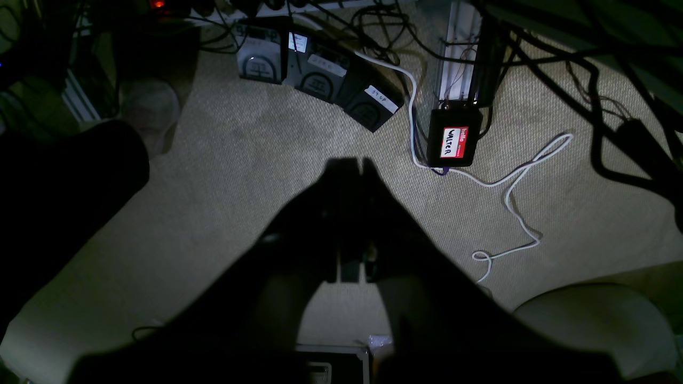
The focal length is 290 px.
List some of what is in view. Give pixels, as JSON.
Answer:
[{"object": "labelled black box", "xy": [453, 140]}]

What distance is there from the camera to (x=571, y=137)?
0.656m

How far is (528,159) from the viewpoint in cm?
69.7

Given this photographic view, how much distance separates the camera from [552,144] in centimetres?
66.5
